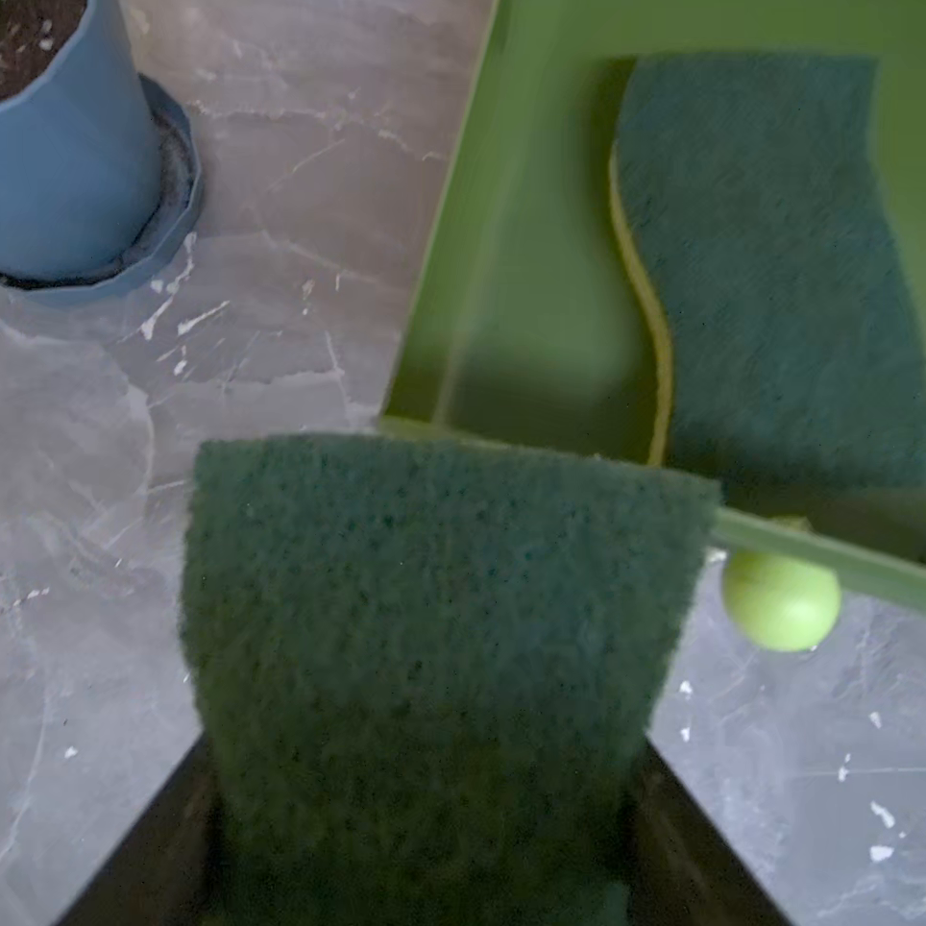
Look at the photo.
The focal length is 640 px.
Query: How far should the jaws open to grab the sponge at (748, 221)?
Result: 7 cm
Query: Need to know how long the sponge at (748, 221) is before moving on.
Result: 11 cm
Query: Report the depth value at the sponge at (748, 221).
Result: 17 cm
